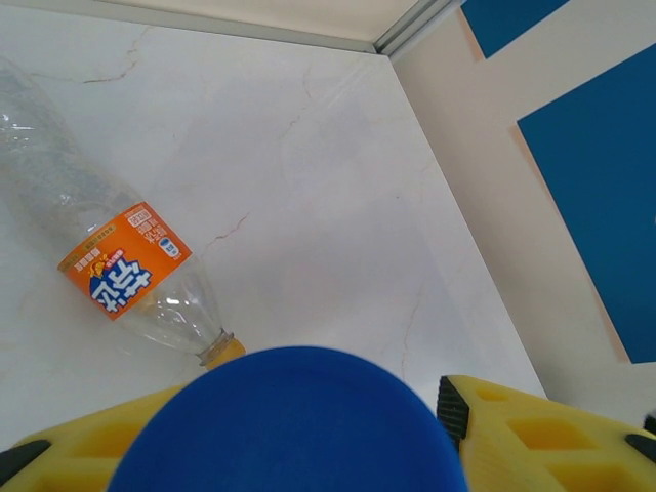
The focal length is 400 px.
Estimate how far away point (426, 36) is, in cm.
69.1
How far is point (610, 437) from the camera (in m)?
0.063
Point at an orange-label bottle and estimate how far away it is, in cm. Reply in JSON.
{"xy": [119, 263], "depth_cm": 24.8}
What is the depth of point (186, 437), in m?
0.065
